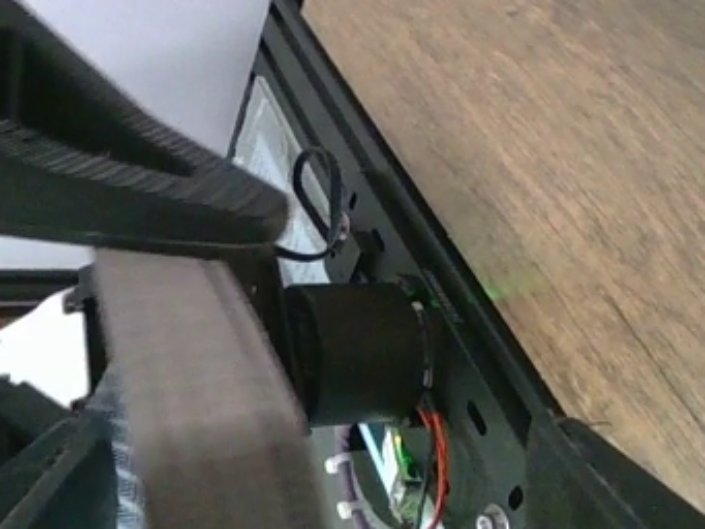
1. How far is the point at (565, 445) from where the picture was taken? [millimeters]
Approx. 85 millimetres.
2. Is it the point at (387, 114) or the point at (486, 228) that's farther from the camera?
The point at (387, 114).
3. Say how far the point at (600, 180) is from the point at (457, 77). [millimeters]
Approx. 101 millimetres.
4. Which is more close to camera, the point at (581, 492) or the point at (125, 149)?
The point at (581, 492).
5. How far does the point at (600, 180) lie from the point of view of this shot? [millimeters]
Approx. 288 millimetres.
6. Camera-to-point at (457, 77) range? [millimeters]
Approx. 362 millimetres.
